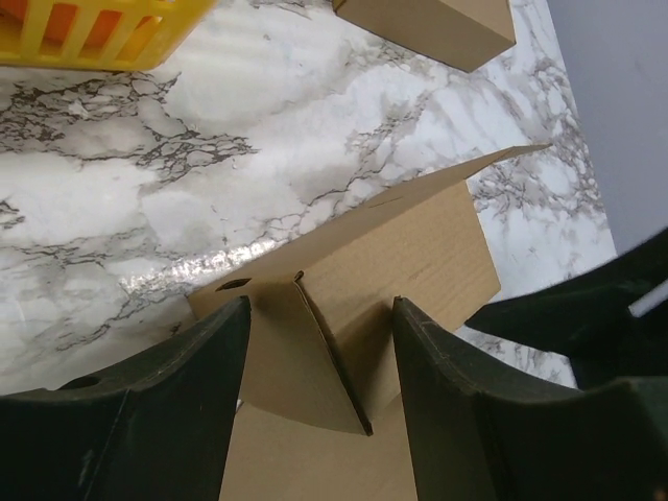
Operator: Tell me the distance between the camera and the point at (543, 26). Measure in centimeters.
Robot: about 56.9 centimeters
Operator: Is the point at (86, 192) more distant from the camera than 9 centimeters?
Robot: yes
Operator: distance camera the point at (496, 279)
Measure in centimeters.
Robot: about 19.7 centimeters
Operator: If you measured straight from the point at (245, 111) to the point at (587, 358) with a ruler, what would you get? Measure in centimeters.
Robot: about 25.4 centimeters
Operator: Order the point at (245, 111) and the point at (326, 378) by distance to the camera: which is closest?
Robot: the point at (326, 378)
